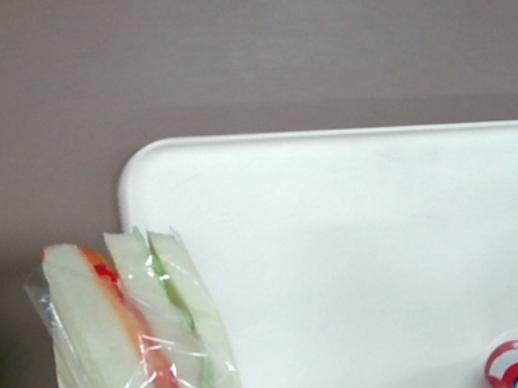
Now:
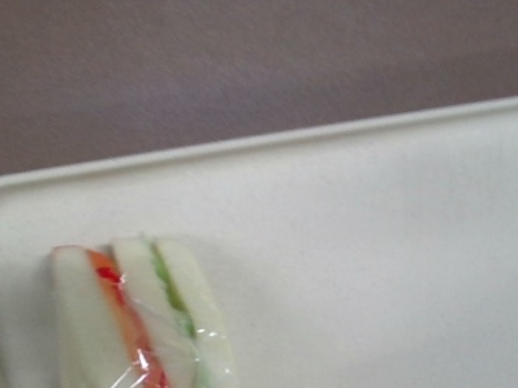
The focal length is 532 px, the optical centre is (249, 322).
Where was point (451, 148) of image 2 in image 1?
[408, 147]
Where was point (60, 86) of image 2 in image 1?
[196, 92]
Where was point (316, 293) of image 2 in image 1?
[320, 224]
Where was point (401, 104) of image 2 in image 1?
[381, 119]
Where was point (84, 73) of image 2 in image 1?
[209, 86]
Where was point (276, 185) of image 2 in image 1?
[305, 158]
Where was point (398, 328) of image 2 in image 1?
[366, 251]
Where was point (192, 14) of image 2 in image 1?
[270, 59]
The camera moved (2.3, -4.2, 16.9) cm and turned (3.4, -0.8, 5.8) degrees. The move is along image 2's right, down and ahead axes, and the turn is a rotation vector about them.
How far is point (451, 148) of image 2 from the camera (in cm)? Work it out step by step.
In image 1: (408, 147)
Lens distortion: small
Corrected for the turn = (408, 147) rotated by (-3.4, 0.8, -5.8) degrees = (396, 165)
Disparity in x = 396 − 451 = -55 px
Pixels from centre = 396 − 249 = 147 px
Depth = (focal length × move right − pixels from centre × move ahead) ÷ disparity = (532 × 2.3 − 147 × 16.9) ÷ (-55) = (1223.6 − 2484.3) ÷ (-55) = -1260.7 ÷ (-55) = 22.9 cm
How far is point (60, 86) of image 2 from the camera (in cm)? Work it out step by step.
In image 1: (196, 92)
Lens distortion: small
Corrected for the turn = (196, 92) rotated by (-3.4, 0.8, -5.8) degrees = (184, 135)
Disparity in x = 184 − 60 = 124 px
Pixels from centre = 184 − 249 = -65 px
Depth = (focal length × move right − pixels from centre × move ahead) ÷ disparity = (532 × 2.3 − (-65) × 16.9) ÷ 124 = (1223.6 − (-1098.5)) ÷ 124 = 2322.1 ÷ 124 = 18.7 cm
